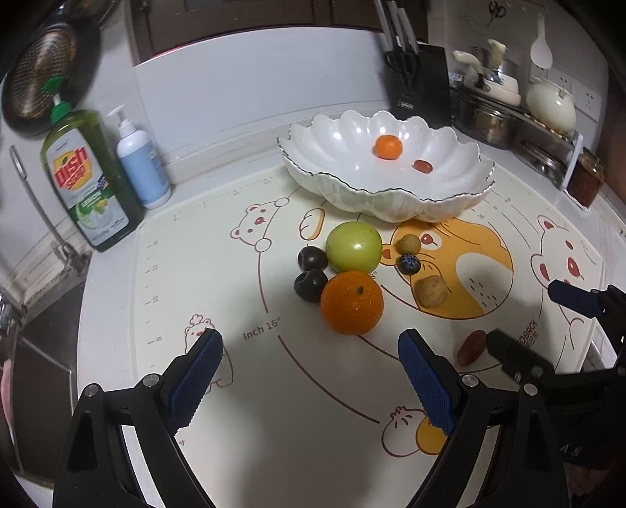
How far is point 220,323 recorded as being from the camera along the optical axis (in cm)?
19.6

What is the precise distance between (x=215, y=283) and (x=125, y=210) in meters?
0.218

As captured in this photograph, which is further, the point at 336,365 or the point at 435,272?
the point at 435,272

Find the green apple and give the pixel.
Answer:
[354, 245]

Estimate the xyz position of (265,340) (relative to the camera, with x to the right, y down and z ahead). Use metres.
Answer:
(-0.035, 0.060, 0.184)

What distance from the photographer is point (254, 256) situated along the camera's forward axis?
24.3 centimetres

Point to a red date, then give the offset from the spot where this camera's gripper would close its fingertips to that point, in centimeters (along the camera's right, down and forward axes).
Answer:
(423, 166), offset (17.0, -18.4, 18.2)

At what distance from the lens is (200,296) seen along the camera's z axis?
21.6 centimetres

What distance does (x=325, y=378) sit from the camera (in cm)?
16.1

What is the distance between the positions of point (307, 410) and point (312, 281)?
0.323 ft

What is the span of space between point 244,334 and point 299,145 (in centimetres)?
26.6

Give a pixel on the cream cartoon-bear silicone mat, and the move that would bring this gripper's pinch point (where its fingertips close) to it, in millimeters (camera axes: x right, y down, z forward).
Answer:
(273,430), offset (-25, 79, 7)

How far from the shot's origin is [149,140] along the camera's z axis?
10.60 inches

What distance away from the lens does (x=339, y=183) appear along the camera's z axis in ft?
0.649

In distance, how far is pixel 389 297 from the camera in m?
0.200

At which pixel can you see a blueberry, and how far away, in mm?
(409, 263), 205 mm

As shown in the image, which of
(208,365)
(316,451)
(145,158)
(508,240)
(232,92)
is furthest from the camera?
(232,92)

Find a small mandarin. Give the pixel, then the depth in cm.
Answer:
(388, 147), 33.0 cm

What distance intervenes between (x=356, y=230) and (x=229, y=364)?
14.8cm

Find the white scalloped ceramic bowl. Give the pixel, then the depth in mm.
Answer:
[333, 187], 208 mm

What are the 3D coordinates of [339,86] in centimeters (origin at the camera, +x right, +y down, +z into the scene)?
(6.3, -38.4, 40.7)

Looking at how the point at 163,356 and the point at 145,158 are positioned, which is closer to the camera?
the point at 163,356

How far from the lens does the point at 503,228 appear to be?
0.246 metres
